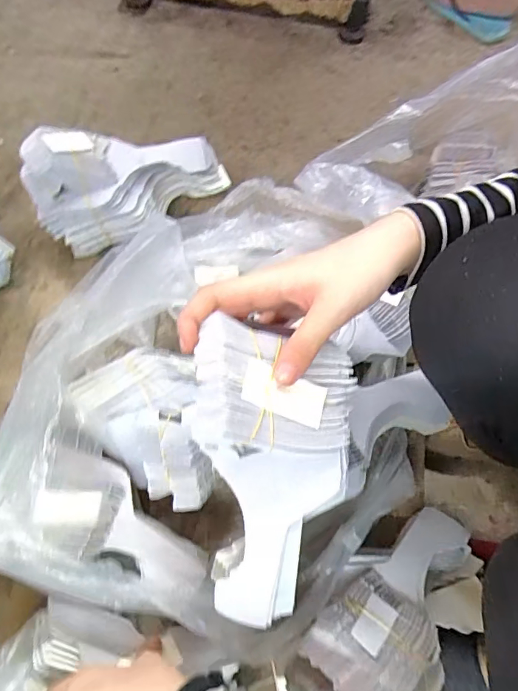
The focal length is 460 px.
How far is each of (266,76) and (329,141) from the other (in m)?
0.190

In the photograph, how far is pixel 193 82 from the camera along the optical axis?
872 mm

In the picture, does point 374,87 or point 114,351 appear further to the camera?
point 374,87

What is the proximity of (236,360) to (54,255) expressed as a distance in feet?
1.320

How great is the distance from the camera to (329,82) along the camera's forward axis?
86.2 centimetres

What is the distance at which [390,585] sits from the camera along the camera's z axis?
0.374 m

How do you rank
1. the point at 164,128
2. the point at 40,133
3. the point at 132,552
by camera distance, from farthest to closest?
the point at 164,128 > the point at 40,133 > the point at 132,552

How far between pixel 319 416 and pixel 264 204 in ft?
1.032

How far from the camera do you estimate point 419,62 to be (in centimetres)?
88.6

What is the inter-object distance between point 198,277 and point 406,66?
0.683 metres

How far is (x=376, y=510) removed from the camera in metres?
0.408

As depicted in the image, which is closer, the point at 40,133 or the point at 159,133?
the point at 40,133

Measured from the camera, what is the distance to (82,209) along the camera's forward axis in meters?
0.515

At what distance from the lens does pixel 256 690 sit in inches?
15.40

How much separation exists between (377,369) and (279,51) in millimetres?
717

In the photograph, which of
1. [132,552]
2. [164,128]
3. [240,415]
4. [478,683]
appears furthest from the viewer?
[164,128]

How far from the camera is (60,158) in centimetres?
48.6

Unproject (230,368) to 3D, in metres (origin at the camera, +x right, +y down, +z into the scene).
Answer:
(-0.016, 0.014, 0.264)

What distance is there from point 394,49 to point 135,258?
78.8 cm

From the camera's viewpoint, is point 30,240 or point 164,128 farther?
point 164,128

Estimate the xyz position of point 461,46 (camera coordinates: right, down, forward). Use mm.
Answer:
(399, -588, 907)

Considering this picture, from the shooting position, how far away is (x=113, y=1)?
3.135 feet

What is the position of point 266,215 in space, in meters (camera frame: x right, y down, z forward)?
(0.009, -0.148, 0.522)
